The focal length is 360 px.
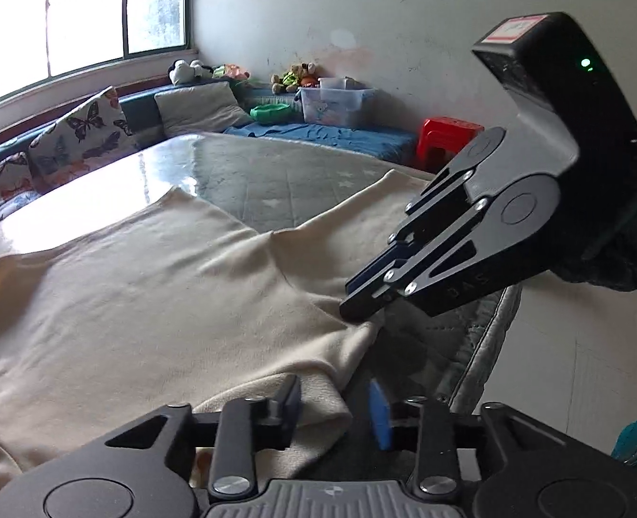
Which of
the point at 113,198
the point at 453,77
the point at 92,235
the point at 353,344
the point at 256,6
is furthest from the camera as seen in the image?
the point at 256,6

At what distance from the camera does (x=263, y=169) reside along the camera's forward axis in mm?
496

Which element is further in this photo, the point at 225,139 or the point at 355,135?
the point at 355,135

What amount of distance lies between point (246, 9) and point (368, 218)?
282.5cm

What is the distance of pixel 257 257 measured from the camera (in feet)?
0.867

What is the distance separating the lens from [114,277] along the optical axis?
26.9cm

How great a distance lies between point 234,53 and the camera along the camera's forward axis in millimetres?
2536

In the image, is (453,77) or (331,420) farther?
(453,77)

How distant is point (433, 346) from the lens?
0.201m

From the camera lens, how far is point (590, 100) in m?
0.081

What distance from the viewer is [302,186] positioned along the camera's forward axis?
43.5cm

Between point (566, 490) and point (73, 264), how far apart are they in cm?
38.1

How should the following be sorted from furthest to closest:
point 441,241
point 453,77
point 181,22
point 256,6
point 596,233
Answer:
point 181,22, point 256,6, point 453,77, point 441,241, point 596,233

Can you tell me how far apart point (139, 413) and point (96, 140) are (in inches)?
78.50

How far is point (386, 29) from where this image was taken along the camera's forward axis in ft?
5.892

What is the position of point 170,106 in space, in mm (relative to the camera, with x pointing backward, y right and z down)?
(-1988, -948, -1001)

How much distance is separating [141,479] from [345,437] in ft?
0.390

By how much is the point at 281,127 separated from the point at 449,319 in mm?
2013

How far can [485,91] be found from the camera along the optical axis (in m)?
1.648

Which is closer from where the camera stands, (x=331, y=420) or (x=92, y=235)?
(x=331, y=420)

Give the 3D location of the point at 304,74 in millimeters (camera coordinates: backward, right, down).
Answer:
(-2166, -104, -1255)

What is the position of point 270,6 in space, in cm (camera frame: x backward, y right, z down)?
(-213.8, -37.7, -190.3)

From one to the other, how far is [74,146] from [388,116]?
1.855 m
